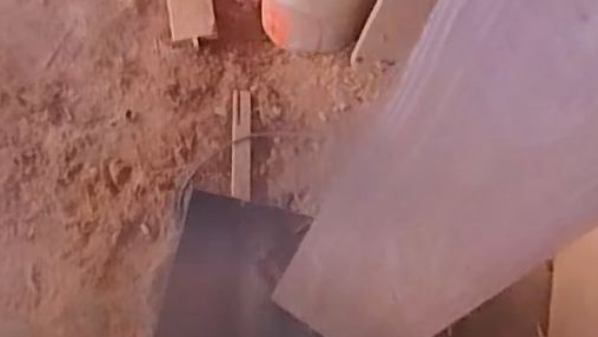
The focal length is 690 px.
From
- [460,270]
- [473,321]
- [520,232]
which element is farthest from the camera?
[473,321]

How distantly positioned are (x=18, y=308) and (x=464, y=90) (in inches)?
49.46

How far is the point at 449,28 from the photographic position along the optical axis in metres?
0.316

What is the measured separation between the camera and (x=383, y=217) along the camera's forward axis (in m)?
0.471

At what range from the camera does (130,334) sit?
4.805 ft

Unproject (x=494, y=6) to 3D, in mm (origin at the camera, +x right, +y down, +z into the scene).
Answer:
(76, -65, 295)

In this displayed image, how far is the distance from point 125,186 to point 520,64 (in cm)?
129.8

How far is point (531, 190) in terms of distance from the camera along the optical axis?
0.362 m

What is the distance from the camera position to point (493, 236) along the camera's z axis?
401mm

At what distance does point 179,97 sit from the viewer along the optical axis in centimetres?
168.4

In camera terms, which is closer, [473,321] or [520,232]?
[520,232]

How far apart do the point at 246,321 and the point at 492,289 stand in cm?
31.4

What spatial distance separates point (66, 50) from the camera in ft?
5.480

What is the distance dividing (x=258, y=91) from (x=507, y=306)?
1.107 m

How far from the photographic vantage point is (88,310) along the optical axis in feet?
4.409

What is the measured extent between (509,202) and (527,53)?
0.096 m

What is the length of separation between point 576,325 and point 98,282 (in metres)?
1.023

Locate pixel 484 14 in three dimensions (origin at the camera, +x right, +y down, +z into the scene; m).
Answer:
(0.073, -0.063, 0.301)

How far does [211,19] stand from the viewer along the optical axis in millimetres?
1730

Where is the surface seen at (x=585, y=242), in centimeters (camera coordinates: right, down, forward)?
(24.7, 6.4, 67.8)

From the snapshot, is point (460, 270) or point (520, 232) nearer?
point (520, 232)

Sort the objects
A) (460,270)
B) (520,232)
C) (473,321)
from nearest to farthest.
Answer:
(520,232) → (460,270) → (473,321)
